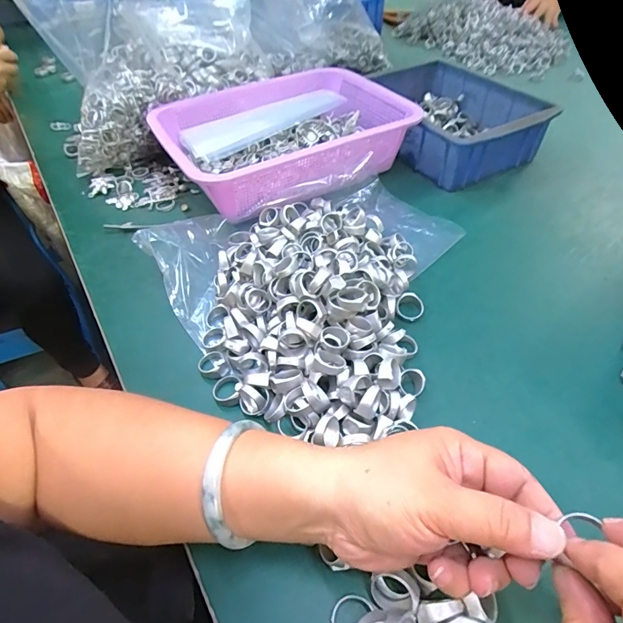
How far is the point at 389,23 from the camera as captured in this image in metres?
0.995

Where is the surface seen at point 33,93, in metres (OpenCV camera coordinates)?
(-0.526, -0.413, 0.770)

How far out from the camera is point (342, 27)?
783 millimetres

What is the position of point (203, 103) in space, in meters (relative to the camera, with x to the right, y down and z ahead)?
(-0.149, -0.286, 0.558)

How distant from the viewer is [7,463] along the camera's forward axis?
8.59 inches

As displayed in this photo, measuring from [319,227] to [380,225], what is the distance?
7.8 cm

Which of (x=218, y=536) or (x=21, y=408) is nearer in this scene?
(x=218, y=536)

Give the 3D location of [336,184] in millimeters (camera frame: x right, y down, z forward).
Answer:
(30, -157, 504)

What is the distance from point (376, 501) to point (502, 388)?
19.5cm

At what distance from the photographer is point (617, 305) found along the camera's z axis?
0.386 metres

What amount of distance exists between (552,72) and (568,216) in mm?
449

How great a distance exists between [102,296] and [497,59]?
82.7 centimetres

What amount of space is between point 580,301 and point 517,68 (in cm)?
59.6

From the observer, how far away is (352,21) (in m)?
0.787

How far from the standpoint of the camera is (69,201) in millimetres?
538

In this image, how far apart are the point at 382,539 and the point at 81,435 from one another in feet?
0.597

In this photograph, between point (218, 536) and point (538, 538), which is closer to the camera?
point (538, 538)

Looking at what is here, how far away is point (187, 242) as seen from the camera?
42.5cm

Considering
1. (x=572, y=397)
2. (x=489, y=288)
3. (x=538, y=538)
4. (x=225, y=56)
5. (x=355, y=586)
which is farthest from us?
(x=225, y=56)

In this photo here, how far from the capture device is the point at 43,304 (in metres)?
1.037

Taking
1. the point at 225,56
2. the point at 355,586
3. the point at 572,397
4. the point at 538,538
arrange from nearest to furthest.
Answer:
the point at 538,538 < the point at 355,586 < the point at 572,397 < the point at 225,56

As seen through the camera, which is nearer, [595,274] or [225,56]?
[595,274]

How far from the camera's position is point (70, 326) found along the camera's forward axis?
1105mm
